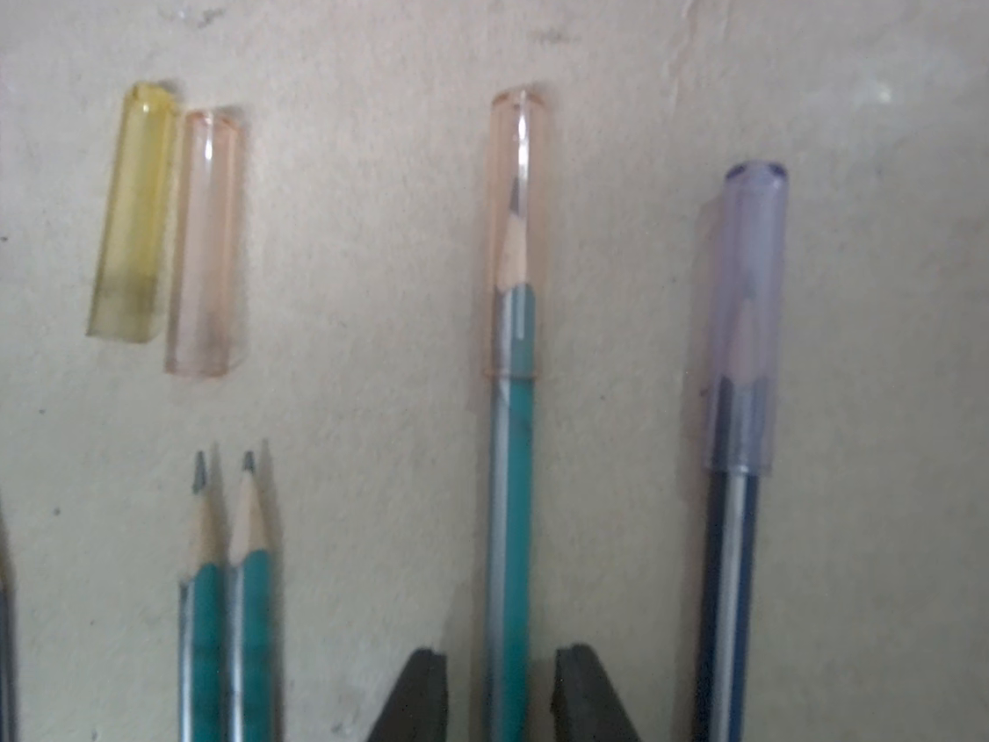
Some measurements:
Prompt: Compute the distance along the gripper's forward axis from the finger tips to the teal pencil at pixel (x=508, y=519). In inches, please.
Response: 0.7 inches.

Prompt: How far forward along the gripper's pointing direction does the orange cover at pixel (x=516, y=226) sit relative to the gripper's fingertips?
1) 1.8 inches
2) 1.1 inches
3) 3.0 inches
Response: 1

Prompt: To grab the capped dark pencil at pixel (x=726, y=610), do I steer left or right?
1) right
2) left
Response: 1

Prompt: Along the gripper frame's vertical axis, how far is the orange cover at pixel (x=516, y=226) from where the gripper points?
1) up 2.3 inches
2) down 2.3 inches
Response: 1

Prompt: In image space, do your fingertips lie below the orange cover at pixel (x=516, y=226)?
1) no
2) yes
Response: 2

